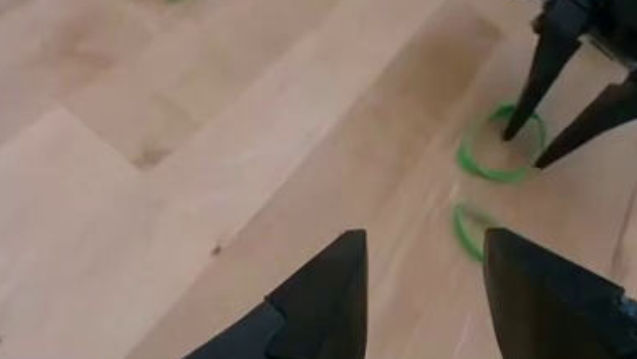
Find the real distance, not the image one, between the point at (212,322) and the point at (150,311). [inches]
Somewhere around 1.0 in.

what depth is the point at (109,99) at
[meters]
0.251 m or so.

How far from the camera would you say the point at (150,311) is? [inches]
Estimated at 8.8 in.

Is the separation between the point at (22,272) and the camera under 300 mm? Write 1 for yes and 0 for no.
1

